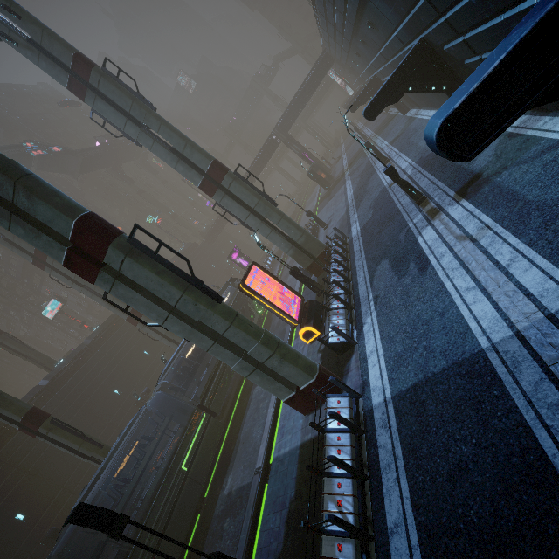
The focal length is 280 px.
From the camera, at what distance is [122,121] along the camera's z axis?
16781mm

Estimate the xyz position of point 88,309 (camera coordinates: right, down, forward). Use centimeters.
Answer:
(-3871, 611, 5669)

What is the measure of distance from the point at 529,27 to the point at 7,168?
11325 millimetres

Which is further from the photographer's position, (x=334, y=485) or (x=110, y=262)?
(x=110, y=262)

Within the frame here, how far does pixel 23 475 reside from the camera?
77.8ft

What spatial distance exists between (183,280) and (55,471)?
1141 inches

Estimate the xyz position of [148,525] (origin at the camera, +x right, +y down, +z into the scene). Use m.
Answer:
(-6.08, 11.44, 13.01)

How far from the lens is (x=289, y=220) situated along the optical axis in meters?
18.4

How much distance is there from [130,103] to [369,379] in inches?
752

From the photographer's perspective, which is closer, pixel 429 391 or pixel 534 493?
pixel 534 493

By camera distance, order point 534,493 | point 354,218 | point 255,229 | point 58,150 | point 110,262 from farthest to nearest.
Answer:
point 58,150 → point 354,218 → point 255,229 → point 110,262 → point 534,493

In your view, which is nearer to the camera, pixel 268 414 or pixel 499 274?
pixel 499 274

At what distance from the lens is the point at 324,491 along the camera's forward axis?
7.16m

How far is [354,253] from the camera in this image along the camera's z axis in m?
17.3

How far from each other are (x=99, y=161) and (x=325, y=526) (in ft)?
231

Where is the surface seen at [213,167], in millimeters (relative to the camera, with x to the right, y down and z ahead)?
(-4066, -6921, 17234)

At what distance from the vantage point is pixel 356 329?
11875 millimetres

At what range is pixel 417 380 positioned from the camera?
775cm

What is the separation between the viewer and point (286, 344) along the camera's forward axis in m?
9.90

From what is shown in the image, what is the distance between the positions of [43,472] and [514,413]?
34772 mm

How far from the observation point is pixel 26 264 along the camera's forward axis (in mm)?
50812

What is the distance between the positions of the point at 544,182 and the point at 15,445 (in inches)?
1533

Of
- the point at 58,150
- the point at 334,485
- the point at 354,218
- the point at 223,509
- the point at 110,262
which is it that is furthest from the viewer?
the point at 58,150
